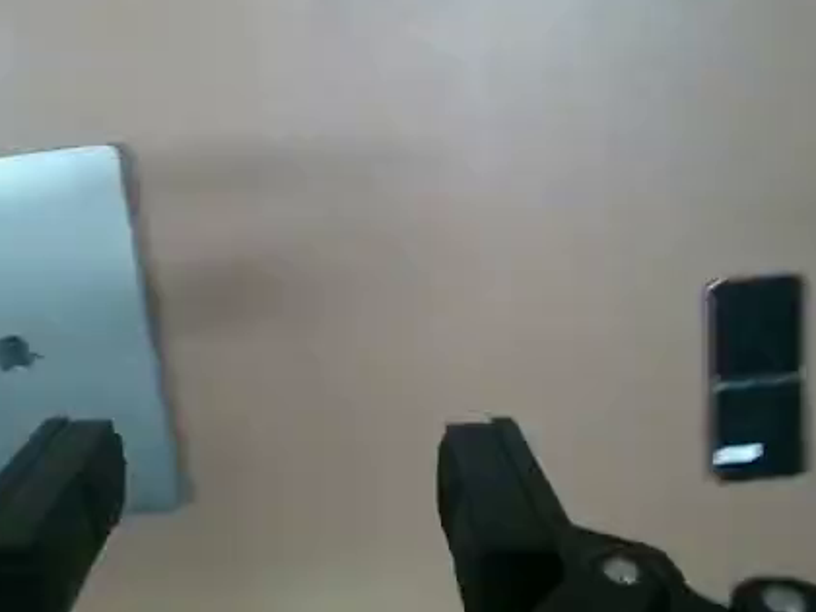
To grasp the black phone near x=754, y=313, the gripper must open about 7.6 centimeters.
